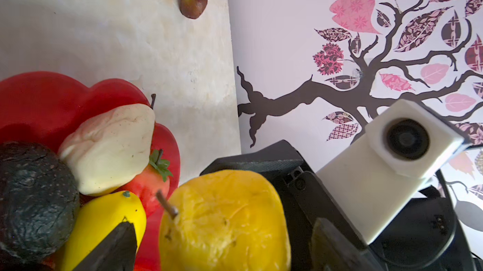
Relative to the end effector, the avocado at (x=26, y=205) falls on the left.
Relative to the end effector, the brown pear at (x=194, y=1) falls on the left.
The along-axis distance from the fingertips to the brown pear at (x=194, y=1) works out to 39 centimeters.
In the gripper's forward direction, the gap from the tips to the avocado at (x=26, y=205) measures 4 centimeters.
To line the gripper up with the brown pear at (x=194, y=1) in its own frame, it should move 5 centimeters left and 5 centimeters up.
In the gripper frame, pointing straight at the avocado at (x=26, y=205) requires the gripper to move down.
